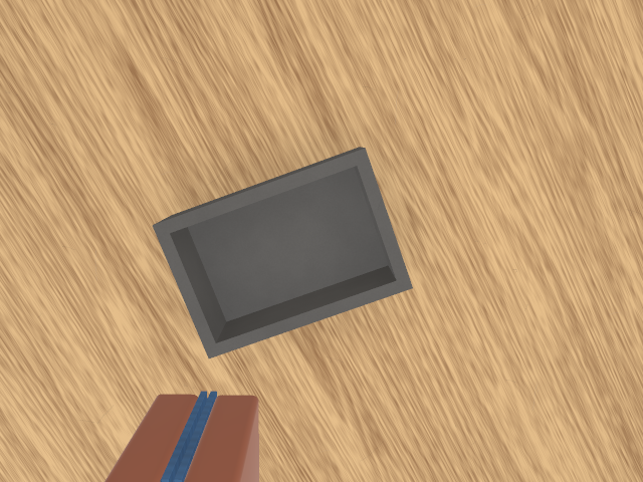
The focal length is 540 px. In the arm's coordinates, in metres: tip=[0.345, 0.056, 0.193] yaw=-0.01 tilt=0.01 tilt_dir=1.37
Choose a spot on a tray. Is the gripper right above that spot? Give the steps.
Tray: pixel (284, 253)
Spot straight below the gripper: (281, 243)
Error right in the image ~ 0.002 m
Error up in the image ~ -0.005 m
Image right, in the arm's axes = (cos(yaw), sin(yaw)) = (cos(-0.01), sin(-0.01)) = (1.000, -0.010)
Image up, in the arm's axes = (-sin(yaw), cos(yaw)) = (0.010, 1.000)
Move = error right * image right + error up * image up = 0.002 * (1.000, -0.010) + (-0.005) * (0.010, 1.000) = (0.002, -0.005) m
Goal = tip + move = (0.345, 0.056) + (0.002, -0.005) = (0.347, 0.051) m
Length of the move = sqrt(0.002**2 + (-0.005)**2) = 0.005 m
Lined up (within 0.02 m)? 0.005 < 0.02, so yes
